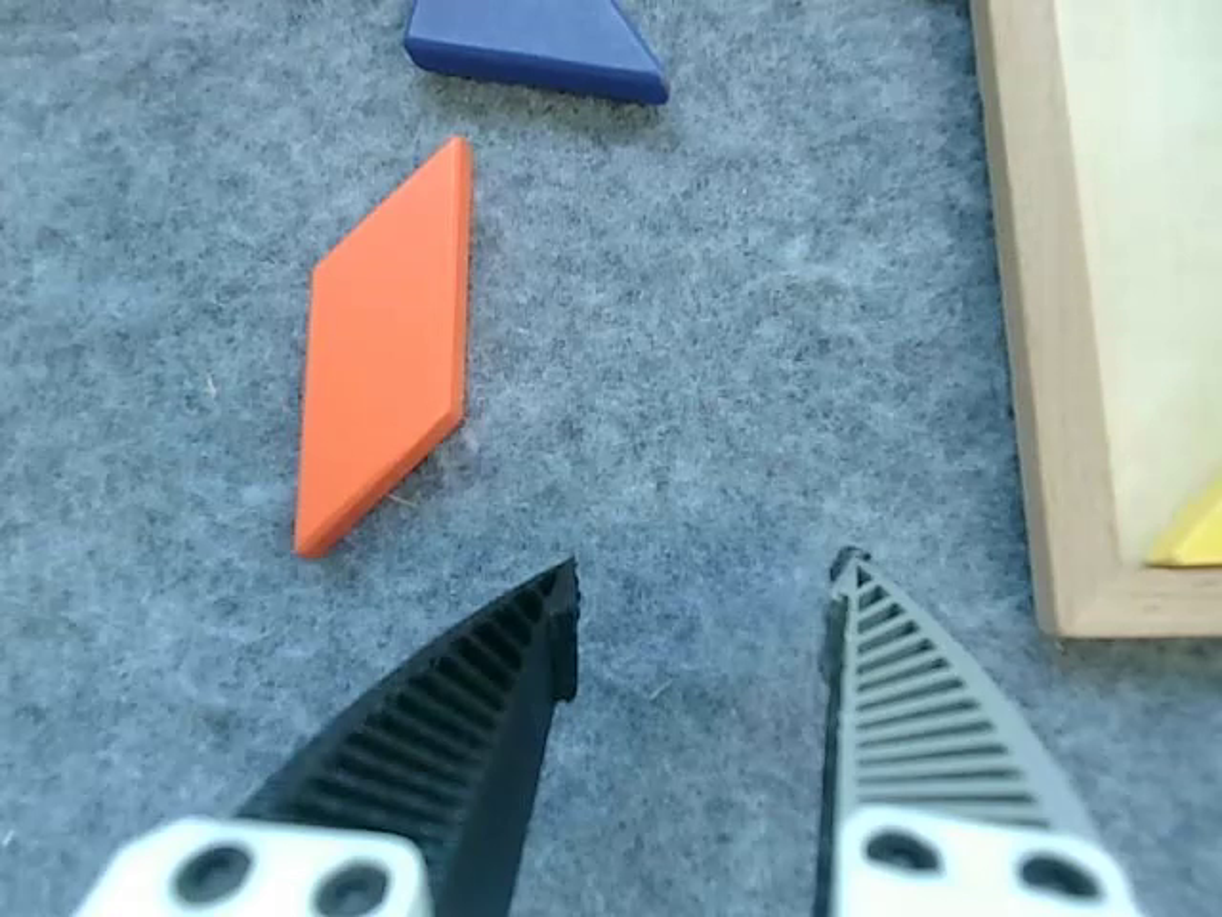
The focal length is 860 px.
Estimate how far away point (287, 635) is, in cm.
14.3
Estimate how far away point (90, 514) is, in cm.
15.1
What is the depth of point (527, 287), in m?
0.147
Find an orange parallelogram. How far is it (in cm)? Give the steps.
Location: (380, 344)
Endpoints: (308, 343), (467, 352)
Size in pixels = √((467 − 308)² + (352 − 343)²) = 159 px
True size ≈ 2.6 cm
Depth = focal length × true size ÷ size in pixels = 860 × 2.6 ÷ 159 = 14.1 cm
